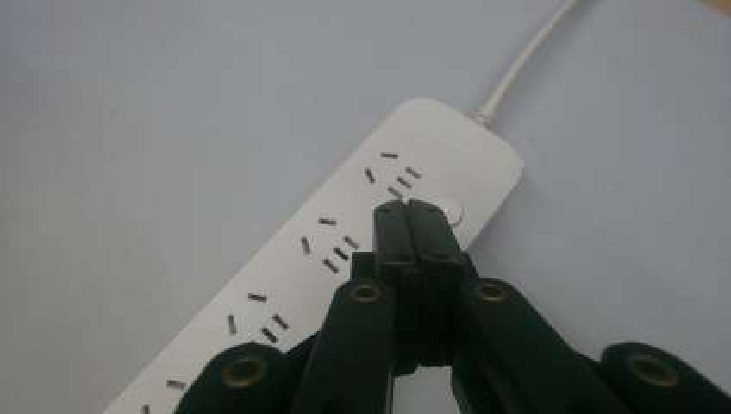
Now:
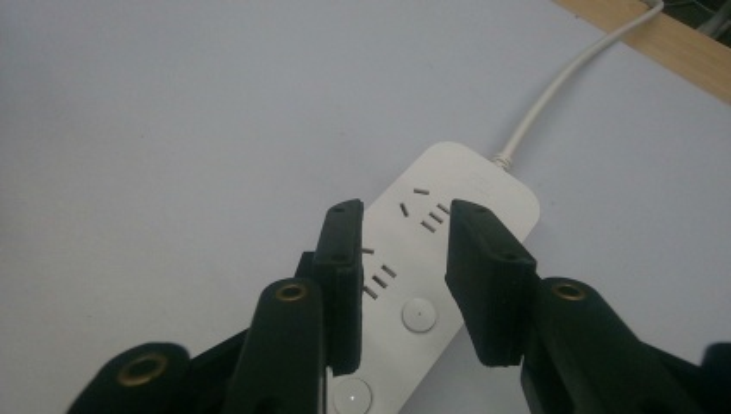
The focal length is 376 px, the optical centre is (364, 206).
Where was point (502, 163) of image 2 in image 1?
[483, 118]
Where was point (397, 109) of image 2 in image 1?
[374, 66]
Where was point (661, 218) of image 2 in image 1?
[667, 170]
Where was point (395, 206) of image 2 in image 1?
[360, 172]
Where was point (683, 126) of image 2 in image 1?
[702, 64]
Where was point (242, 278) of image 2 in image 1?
[212, 254]
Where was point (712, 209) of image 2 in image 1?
[729, 157]
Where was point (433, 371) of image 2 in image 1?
hidden
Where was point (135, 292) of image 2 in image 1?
[108, 272]
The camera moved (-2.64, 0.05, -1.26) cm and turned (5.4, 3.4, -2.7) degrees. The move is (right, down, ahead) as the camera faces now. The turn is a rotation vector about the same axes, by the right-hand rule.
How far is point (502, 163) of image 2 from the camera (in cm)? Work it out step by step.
Same point in image 1: (483, 118)
Lens distortion: small
Without the rotation = (483, 118) rotated by (-5.4, -3.4, 2.7) degrees = (460, 161)
Disparity in x = 460 - 502 = -42 px
Pixels from centre = 460 - 364 = 96 px
Depth = (focal length · move right - pixels from centre · move ahead) / disparity = (376 · (-2.64) - 96 · (-1.26)) / (-42) = (-992.64 - (-120.96)) / (-42) = -871.68 / (-42) = 20.8 cm
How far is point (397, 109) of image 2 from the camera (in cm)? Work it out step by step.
Same point in image 1: (374, 66)
Lens distortion: small
Without the rotation = (374, 66) rotated by (-5.4, -3.4, 2.7) degrees = (357, 105)
Disparity in x = 357 - 397 = -40 px
Pixels from centre = 357 - 364 = -7 px
Depth = (focal length · move right - pixels from centre · move ahead) / disparity = (376 · (-2.64) - (-7) · (-1.26)) / (-40) = (-992.64 - 8.82) / (-40) = -1001.46 / (-40) = 25.0 cm
